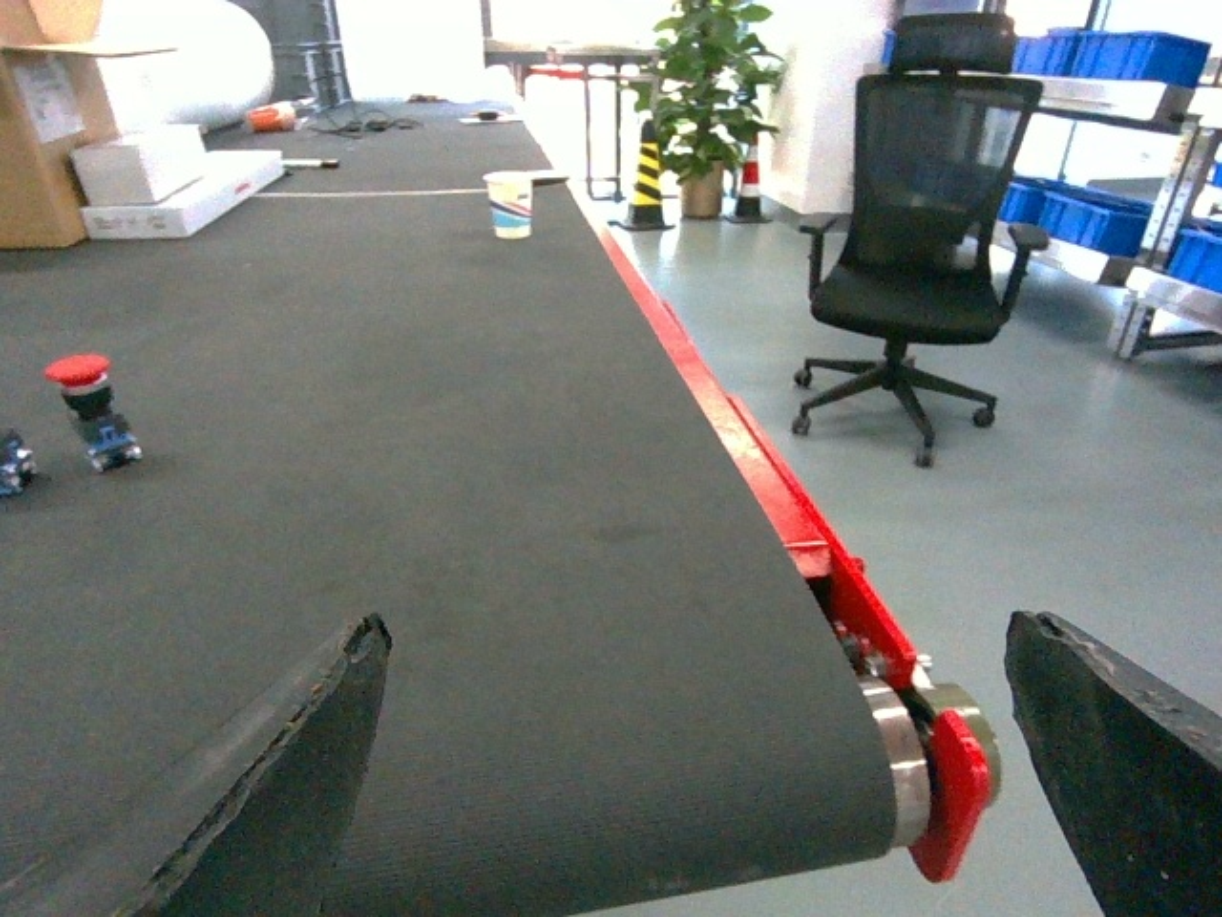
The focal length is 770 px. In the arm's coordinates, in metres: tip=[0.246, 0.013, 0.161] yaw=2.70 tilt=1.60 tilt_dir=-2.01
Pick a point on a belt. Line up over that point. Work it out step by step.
Belt: pixel (476, 533)
Where the gripper would land: below the image
Gap right in the image ≈ -0.107 m
Gap up in the image ≈ 0.342 m
Image right, in the arm's axes = (cos(yaw), sin(yaw)) = (cos(2.70), sin(2.70)) = (-0.904, 0.427)
Image up, in the arm's axes = (-sin(yaw), cos(yaw)) = (-0.427, -0.904)
Move = gap right × image right + gap up × image up = -0.107 × (-0.904, 0.427) + 0.342 × (-0.427, -0.904) = (-0.049, -0.355) m
New position = tip + move = (0.246, 0.013) + (-0.049, -0.355) = (0.197, -0.342) m
Length of the move = √((-0.049)² + (-0.355)²) = 0.358 m
Lined up before the move (within 0.02 m)? 0.358 ≥ 0.02, so no
